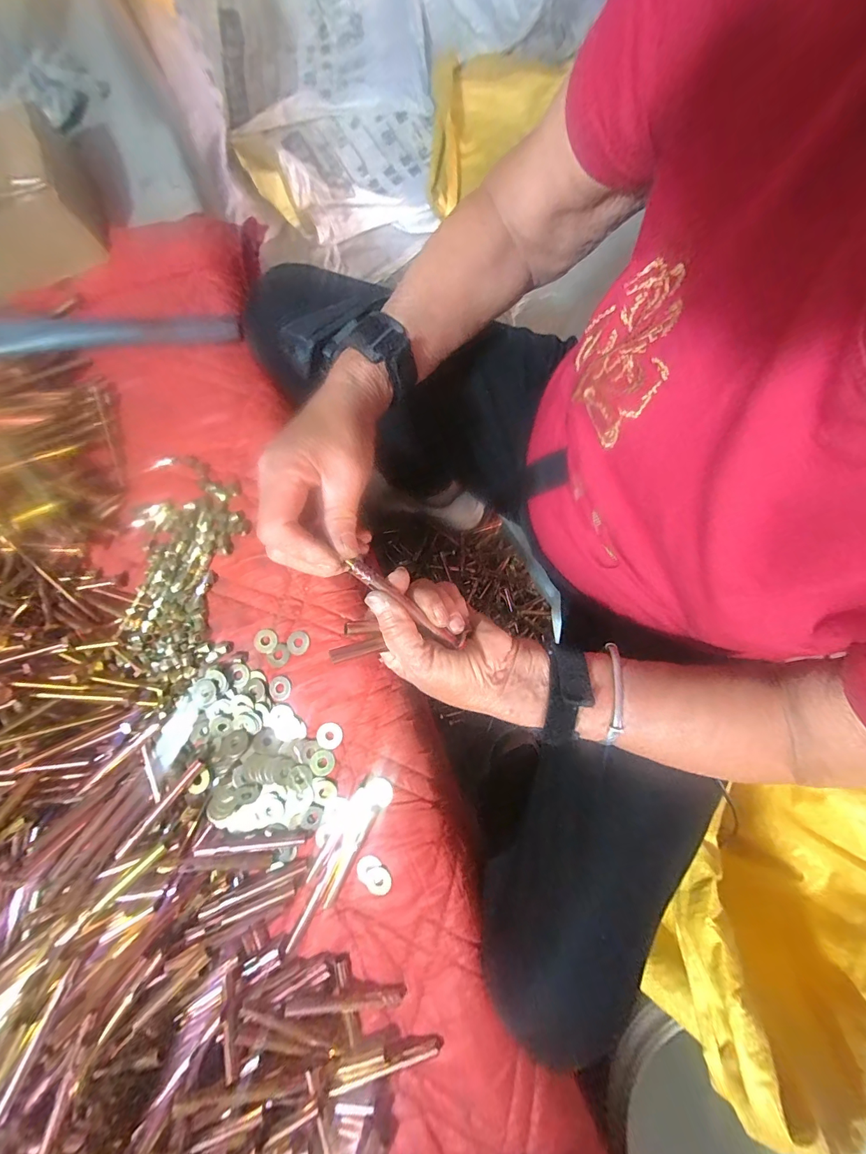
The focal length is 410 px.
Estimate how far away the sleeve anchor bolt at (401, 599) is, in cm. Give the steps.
Endpoints: (347, 560), (454, 647)
Physical size ≈ 9.3 cm
Size in the image = √((454 − 347)² + (647 − 560)²) = 138 px
Distance = focal length × physical size / size in the image = 410 × 9.3 / 138 = 27.6 cm
